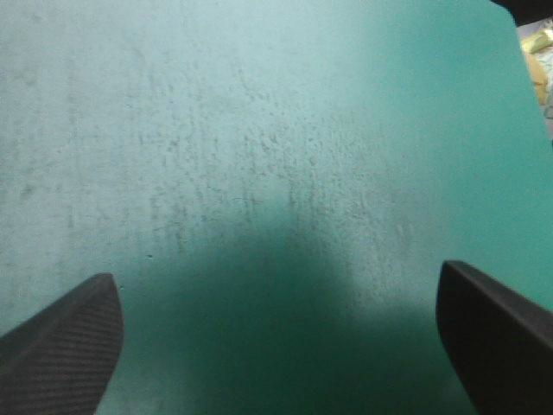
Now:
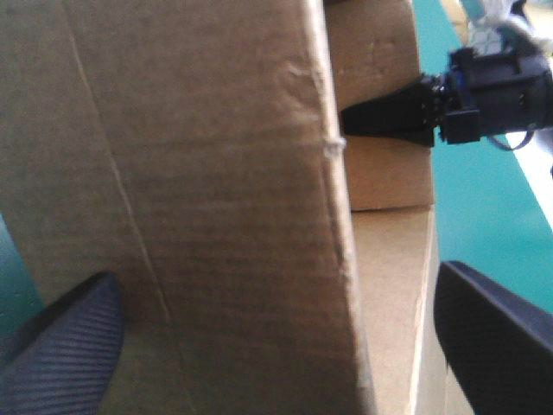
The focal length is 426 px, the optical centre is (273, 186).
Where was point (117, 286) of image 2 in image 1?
on the gripper
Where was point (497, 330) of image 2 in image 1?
on the gripper
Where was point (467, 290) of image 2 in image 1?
on the gripper
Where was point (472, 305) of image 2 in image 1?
on the gripper
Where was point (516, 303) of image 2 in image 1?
on the gripper
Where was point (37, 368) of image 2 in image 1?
on the gripper
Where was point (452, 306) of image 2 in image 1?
on the gripper
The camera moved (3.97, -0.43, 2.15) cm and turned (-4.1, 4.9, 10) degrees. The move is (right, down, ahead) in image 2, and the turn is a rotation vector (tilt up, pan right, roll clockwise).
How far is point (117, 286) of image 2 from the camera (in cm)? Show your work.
Match in image 1: it moves with the camera, so can't triangulate
Estimated depth ≈ 11.7 cm
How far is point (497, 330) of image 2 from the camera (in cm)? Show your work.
Match in image 1: it moves with the camera, so can't triangulate
Estimated depth ≈ 9.0 cm
